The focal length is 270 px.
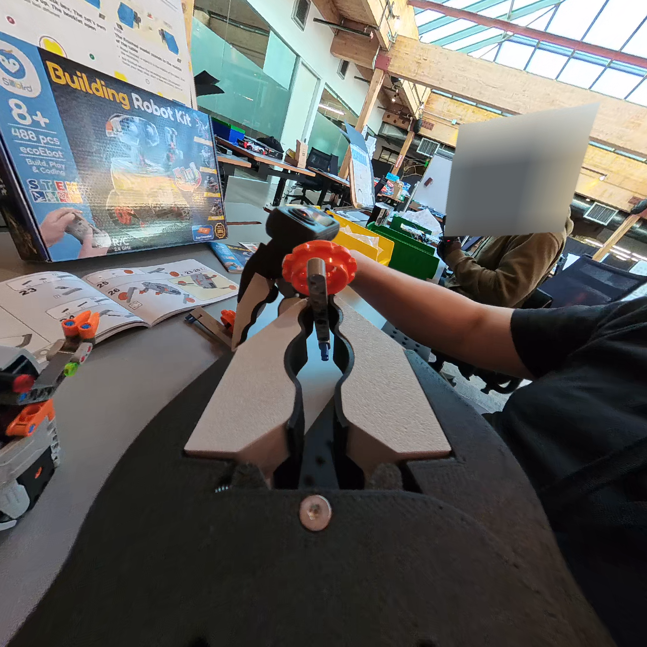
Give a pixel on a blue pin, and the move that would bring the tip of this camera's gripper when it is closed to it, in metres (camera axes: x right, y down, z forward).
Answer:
(324, 350), offset (0.001, 0.031, 0.013)

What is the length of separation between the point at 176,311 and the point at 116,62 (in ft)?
1.380

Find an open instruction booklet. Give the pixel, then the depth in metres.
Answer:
(140, 290), 0.360 metres

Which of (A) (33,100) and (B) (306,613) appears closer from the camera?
(B) (306,613)

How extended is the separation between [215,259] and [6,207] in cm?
27.3

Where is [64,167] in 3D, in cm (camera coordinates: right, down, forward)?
(-31.0, -18.6, 32.4)

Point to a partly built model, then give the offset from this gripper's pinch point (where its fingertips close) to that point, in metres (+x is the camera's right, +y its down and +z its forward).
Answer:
[31,402], offset (-0.141, 0.053, -0.021)

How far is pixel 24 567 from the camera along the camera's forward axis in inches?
5.81

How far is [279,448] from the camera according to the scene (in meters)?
0.071

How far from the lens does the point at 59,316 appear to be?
27.1 cm

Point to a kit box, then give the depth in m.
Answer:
[115, 157], 0.373 m

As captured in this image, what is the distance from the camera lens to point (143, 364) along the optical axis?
28.1 cm

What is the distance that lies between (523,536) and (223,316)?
0.349 metres

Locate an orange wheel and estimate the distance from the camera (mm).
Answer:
(341, 268), 137 mm

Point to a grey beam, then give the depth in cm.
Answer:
[318, 301], 12.7 cm

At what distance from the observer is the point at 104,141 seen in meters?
0.359

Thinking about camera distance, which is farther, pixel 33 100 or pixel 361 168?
pixel 361 168

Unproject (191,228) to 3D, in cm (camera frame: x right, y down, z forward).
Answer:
(-24.3, -17.5, 50.2)

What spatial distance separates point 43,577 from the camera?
0.147 meters

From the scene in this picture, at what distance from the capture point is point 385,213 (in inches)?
59.06

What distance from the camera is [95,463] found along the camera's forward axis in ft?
0.646

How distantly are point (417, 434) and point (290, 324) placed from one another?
0.062 m

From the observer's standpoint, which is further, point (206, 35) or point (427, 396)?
point (206, 35)
